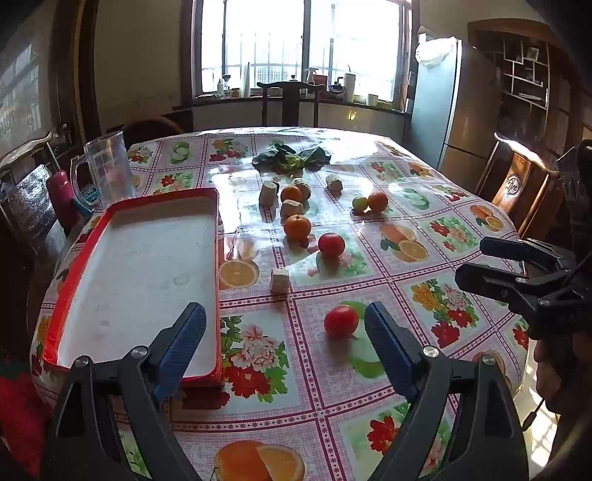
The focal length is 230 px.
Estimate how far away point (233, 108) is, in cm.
143.3
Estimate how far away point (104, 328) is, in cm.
17.5
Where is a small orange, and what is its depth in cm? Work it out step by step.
Position in the image: (296, 226)
Edges: (283, 227), (310, 227)
Size in the image = 310 - 283 = 27 px
Real size ≈ 3.5 cm
Depth = focal length × real size / size in the image = 230 × 3.5 / 27 = 29.8 cm
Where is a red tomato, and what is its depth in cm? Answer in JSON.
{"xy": [340, 323], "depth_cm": 18.6}
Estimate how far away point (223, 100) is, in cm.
138.9
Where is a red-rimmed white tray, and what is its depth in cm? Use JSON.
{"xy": [147, 261], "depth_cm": 25.9}
